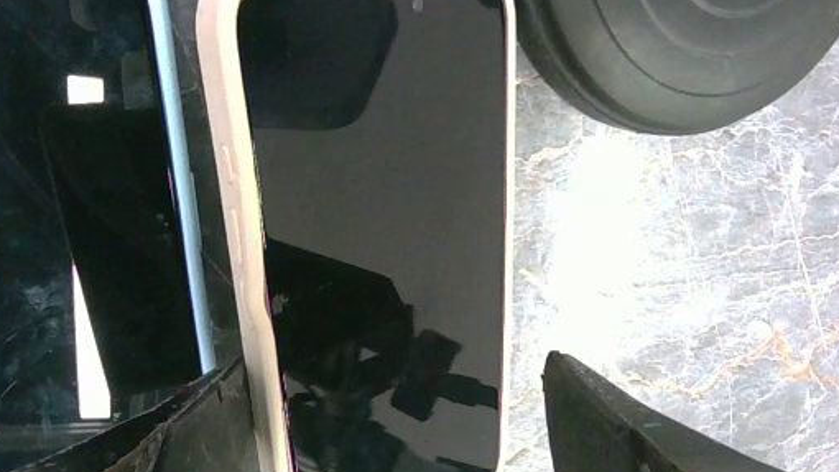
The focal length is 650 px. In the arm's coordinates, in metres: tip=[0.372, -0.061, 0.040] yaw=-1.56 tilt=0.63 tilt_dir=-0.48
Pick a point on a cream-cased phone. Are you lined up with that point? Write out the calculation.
Cream-cased phone: at (367, 252)
Spot straight below the gripper: (389, 353)
Offset right in the image ≈ -0.005 m
Offset up in the image ≈ 0.026 m
Image right, in the arm's axes = (cos(yaw), sin(yaw)) = (cos(-1.56), sin(-1.56)) = (0.011, -1.000)
Image up, in the arm's axes = (-sin(yaw), cos(yaw)) = (1.000, 0.011)
Move = offset right × image right + offset up × image up = -0.005 × (0.011, -1.000) + 0.026 × (1.000, 0.011) = (0.026, 0.005) m
Goal = tip + move = (0.372, -0.061) + (0.026, 0.005) = (0.398, -0.056) m
Length of the move = √(0.026² + 0.005²) = 0.026 m
Lined up (within 0.02 m)? 0.026 ≥ 0.02, so no
